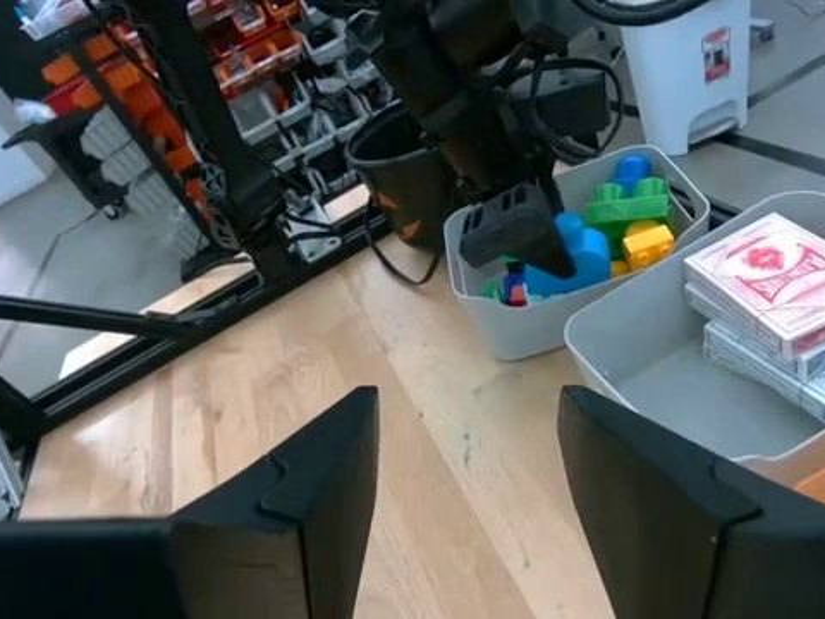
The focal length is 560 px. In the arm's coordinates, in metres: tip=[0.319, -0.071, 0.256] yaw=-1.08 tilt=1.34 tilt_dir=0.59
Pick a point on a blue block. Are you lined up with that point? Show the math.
Blue block: pixel (586, 241)
Where the gripper would land, going straight down: below the picture
Offset right in the picture ~ 0.062 m
Offset up in the picture ~ 0.297 m
Picture right, in the arm's axes = (cos(yaw), sin(yaw)) = (cos(-1.08), sin(-1.08)) = (0.471, -0.882)
Picture up, in the arm's axes = (-sin(yaw), cos(yaw)) = (0.882, 0.471)
Move = offset right * picture right + offset up * picture up = 0.062 * (0.471, -0.882) + 0.297 * (0.882, 0.471) = (0.291, 0.085) m
New position = tip + move = (0.319, -0.071) + (0.291, 0.085) = (0.610, 0.014) m
Distance to move = sqrt(0.291**2 + 0.085**2) = 0.303 m
Lined up (within 0.02 m)? 0.303 >= 0.02, so no
